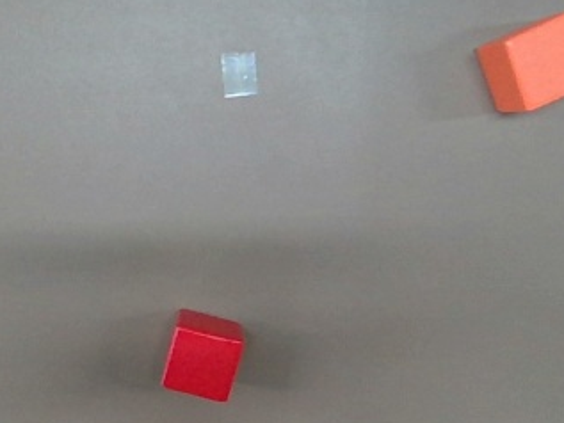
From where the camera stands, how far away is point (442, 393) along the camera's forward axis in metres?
0.56

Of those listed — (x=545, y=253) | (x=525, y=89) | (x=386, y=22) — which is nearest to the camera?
(x=525, y=89)

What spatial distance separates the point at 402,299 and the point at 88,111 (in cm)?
27.7

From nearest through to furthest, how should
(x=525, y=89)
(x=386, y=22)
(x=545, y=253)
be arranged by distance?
(x=525, y=89) < (x=386, y=22) < (x=545, y=253)

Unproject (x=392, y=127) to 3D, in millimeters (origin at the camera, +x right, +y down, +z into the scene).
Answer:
(78, -60, 526)

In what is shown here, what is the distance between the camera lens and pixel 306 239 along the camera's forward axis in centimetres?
52.9

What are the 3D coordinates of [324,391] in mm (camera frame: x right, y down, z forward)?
(33, 144, 546)

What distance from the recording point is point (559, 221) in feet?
1.80

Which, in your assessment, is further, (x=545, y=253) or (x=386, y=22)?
(x=545, y=253)

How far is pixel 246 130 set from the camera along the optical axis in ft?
1.69

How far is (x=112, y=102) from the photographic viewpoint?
1.640 ft

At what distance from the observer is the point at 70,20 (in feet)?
1.61

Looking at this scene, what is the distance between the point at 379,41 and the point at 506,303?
22.0 centimetres

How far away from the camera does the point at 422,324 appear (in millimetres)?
548

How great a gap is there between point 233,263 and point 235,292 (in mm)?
22

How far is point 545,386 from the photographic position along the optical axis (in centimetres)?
56.6

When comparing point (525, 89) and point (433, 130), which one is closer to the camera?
point (525, 89)

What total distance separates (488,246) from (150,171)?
0.856 ft

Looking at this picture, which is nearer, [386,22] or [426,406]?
[386,22]

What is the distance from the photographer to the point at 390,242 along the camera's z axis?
1.761 feet

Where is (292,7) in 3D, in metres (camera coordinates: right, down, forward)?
(0.005, -0.142, 0.508)

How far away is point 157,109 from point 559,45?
0.27 m

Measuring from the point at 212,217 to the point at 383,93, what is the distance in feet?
0.50
